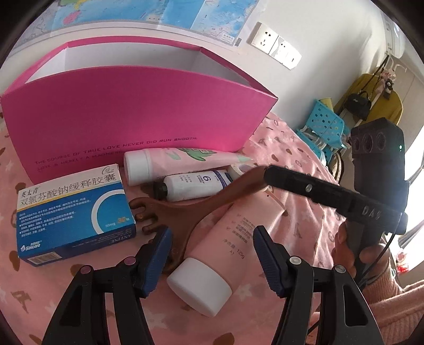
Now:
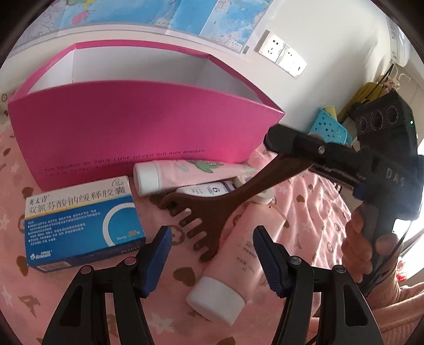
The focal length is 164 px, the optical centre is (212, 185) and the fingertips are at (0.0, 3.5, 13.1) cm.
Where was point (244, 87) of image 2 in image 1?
[238, 77]
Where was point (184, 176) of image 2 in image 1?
[175, 165]
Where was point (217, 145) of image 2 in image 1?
[210, 133]
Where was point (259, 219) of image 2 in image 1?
[255, 205]
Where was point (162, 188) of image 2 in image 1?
[152, 176]
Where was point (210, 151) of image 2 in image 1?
[202, 139]
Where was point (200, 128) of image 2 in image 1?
[192, 115]
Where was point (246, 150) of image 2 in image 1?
[240, 138]
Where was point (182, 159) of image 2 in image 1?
[173, 147]
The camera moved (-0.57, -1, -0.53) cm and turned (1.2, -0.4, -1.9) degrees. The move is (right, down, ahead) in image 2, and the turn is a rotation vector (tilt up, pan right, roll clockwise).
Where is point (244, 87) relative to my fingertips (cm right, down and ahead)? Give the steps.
Match in image 1: (238, 77)
Lens distortion: too large to triangulate
Depth by eye ≈ 23.0 cm
Right of the camera ≈ 5.3 cm
Down from the camera ≈ -16.1 cm
Offset = (right, down, depth) − fingertips = (5.3, -16.1, 23.0) − (0.0, 3.5, 13.1) = (5.3, -19.6, 9.9) cm
Between the fingers? no
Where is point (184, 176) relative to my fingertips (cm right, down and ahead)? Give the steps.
Match in image 1: (175, 165)
Lens distortion: small
Without the rotation = (175, 165) rotated by (-1.2, 0.4, 1.9) degrees = (177, 167)
Parallax in y = 167 − 176 = -9 px, too small to triangulate
Depth by eye ≈ 15.1 cm
Right of the camera = (x − centre x) × depth / focal length = (184 − 212) × 15.1 / 164 = -2.6 cm
Down from the camera = (y − centre y) × depth / focal length = (176 − 185) × 15.1 / 164 = -0.8 cm
Offset = (right, down, depth) − fingertips = (-2.6, -0.8, 15.1) − (0.0, 3.5, 13.1) = (-2.6, -4.3, 2.0) cm
Between the fingers? no
